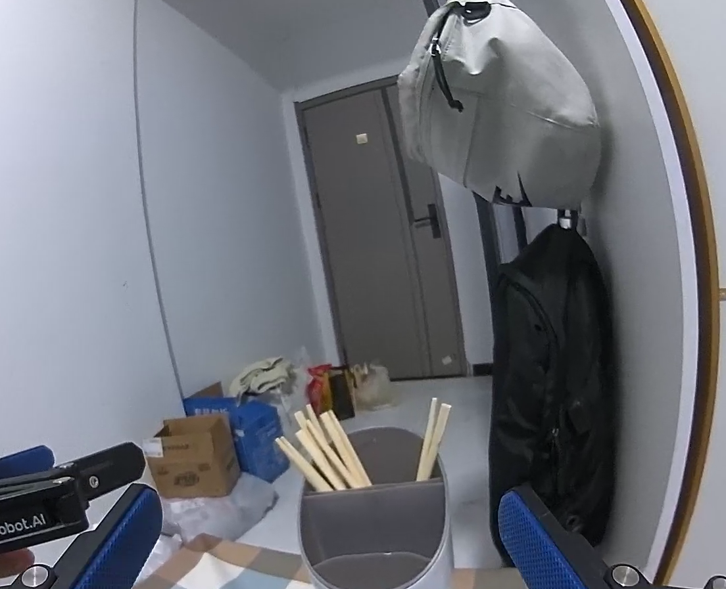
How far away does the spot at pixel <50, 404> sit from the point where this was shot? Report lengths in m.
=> It's roughly 0.86 meters from the lens.
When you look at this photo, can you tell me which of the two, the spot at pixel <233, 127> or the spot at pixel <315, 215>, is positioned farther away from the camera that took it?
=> The spot at pixel <315, 215> is deeper.
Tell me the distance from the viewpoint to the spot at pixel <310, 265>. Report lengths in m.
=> I'd estimate 2.70 meters.
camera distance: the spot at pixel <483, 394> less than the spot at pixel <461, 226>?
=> yes
